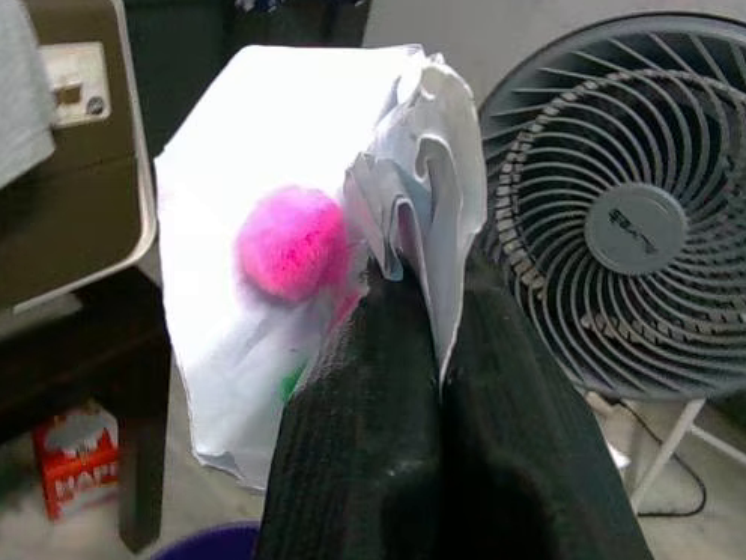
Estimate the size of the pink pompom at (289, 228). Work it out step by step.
Real size ≈ 2.1 cm
Opposite edges: (285, 189), (297, 300)
Apparent size = √((297 - 285)² + (300 - 189)²) = 112 px
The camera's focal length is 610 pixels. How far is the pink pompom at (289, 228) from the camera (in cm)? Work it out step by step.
Distance from the camera = focal length × real size / apparent size = 610 × 2.1 / 112 = 11.4 cm
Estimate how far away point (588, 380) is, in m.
0.433
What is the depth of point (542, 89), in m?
0.400
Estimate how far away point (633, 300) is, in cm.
41.3
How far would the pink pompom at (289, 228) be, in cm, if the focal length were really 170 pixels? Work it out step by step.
Distance from the camera = focal length × real size / apparent size = 170 × 2.1 / 112 = 3.2 cm
